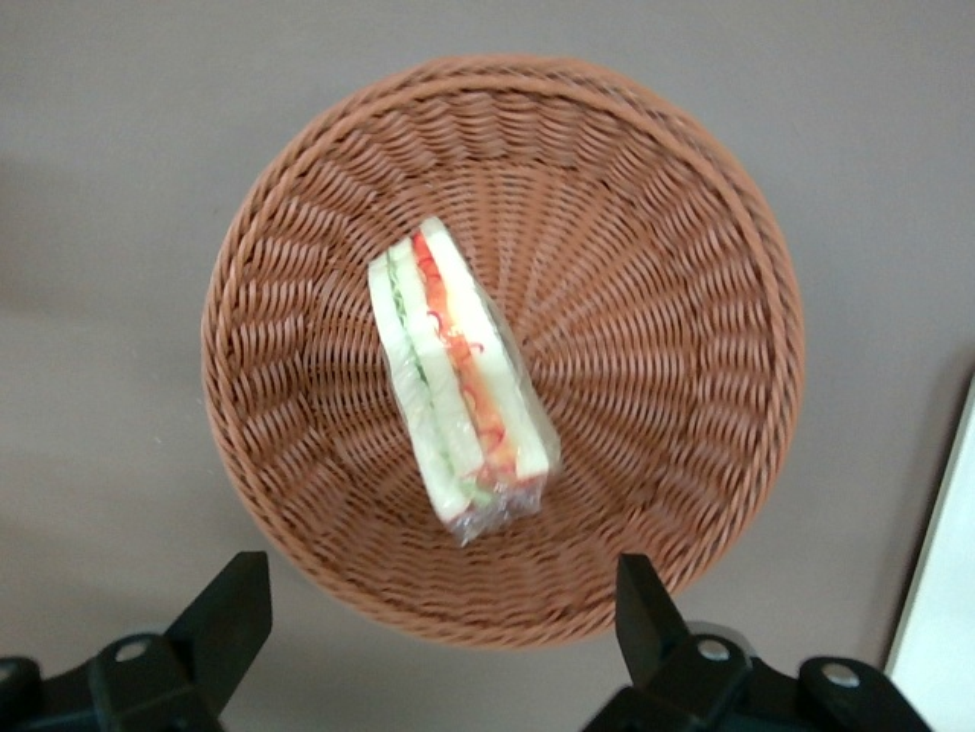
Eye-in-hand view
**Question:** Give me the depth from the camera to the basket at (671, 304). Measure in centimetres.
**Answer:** 32.4 cm

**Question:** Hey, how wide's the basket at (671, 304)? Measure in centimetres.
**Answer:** 29.0 cm

